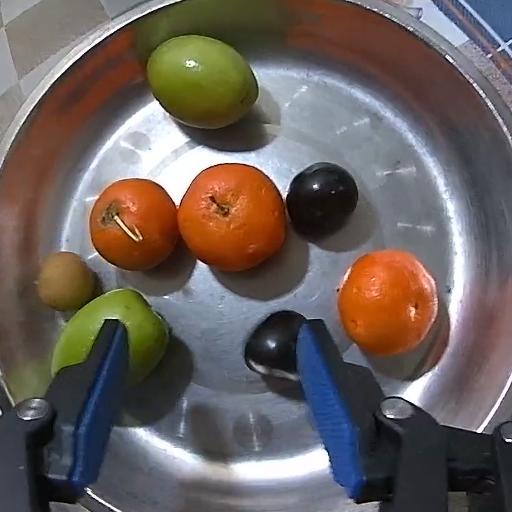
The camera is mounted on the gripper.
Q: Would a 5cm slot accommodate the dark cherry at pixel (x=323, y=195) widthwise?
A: yes
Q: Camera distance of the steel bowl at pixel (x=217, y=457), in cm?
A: roughly 15.2cm
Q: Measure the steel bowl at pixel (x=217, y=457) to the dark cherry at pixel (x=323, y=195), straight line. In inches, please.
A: roughly 4.4in
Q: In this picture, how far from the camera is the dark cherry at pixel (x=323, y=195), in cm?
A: roughly 14.4cm
